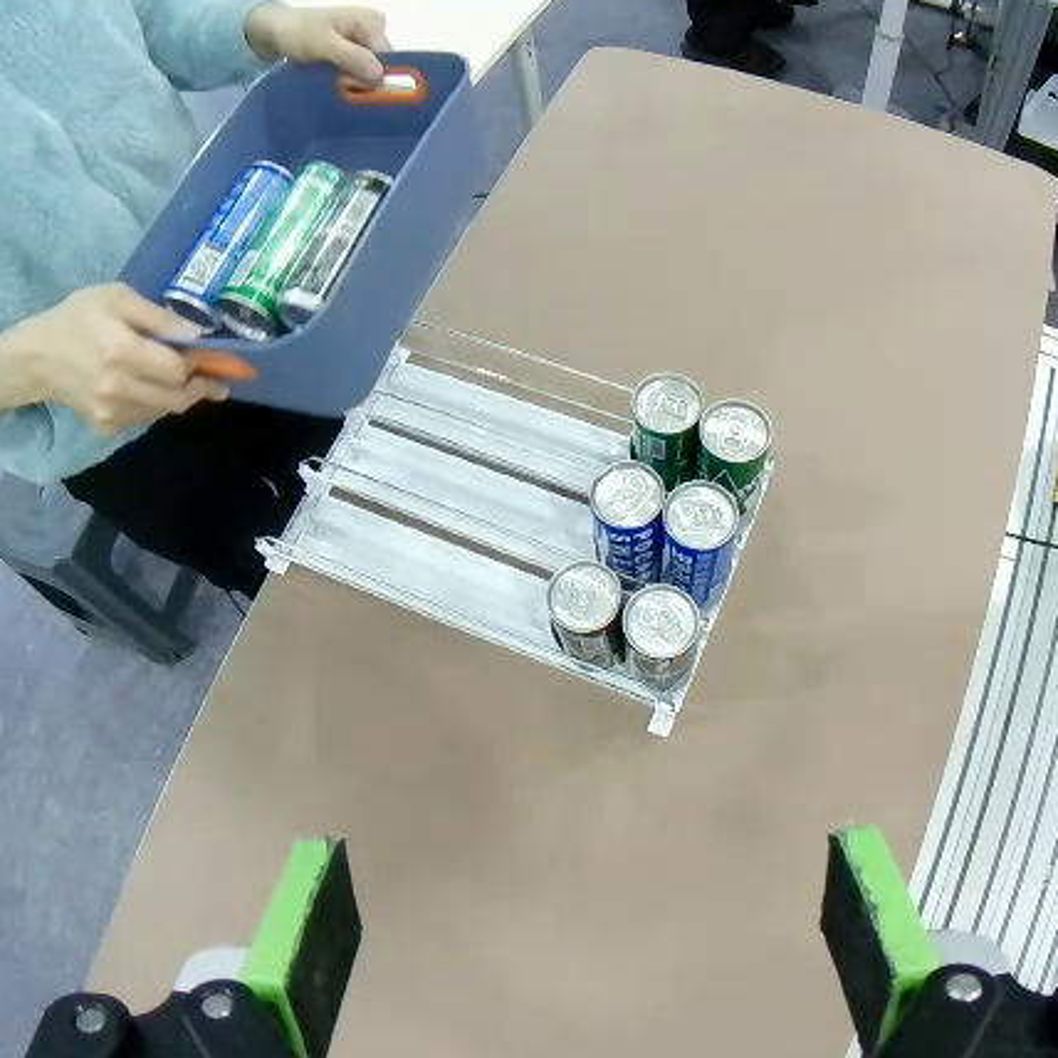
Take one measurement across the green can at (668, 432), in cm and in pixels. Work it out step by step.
Real size ≈ 4.6 cm
Opposite edges: (634, 432), (698, 432)
Size in pixels = 698 - 634 = 64 px
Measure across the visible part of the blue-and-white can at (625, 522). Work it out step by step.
Real size ≈ 4.3 cm
Opposite edges: (596, 522), (661, 522)
Size in pixels = 661 - 596 = 65 px
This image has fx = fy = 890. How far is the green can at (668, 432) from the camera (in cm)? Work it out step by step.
Depth = focal length * real size / size in pixels = 890 * 4.6 / 64 = 64.0 cm
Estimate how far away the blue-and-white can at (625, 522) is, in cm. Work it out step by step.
Depth = focal length * real size / size in pixels = 890 * 4.3 / 65 = 58.9 cm
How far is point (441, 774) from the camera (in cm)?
68.8
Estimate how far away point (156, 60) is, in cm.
63.3
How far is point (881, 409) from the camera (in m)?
0.78
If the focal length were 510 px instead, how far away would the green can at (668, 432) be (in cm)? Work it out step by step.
Depth = focal length * real size / size in pixels = 510 * 4.6 / 64 = 36.7 cm
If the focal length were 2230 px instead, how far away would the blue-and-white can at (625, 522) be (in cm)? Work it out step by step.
Depth = focal length * real size / size in pixels = 2230 * 4.3 / 65 = 147.5 cm
